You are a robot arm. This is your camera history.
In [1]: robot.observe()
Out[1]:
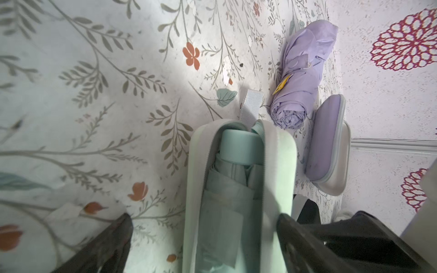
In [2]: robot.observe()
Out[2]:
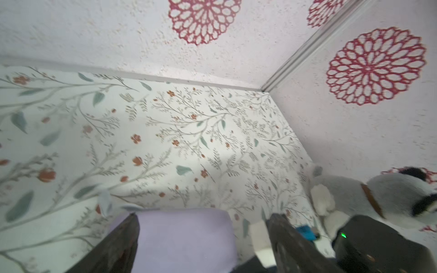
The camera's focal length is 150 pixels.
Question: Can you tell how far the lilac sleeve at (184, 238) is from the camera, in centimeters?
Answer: about 20.3 centimetres

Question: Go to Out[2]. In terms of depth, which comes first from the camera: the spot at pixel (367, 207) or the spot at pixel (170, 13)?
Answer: the spot at pixel (170, 13)

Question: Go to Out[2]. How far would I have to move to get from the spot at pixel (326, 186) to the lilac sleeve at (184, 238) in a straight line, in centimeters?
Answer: about 44.0 centimetres

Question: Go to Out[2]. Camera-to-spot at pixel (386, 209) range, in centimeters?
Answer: about 34.6 centimetres

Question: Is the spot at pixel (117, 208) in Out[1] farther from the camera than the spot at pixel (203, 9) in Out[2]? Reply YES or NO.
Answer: NO

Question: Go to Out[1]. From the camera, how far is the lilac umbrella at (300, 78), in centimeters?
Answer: about 19.5 centimetres

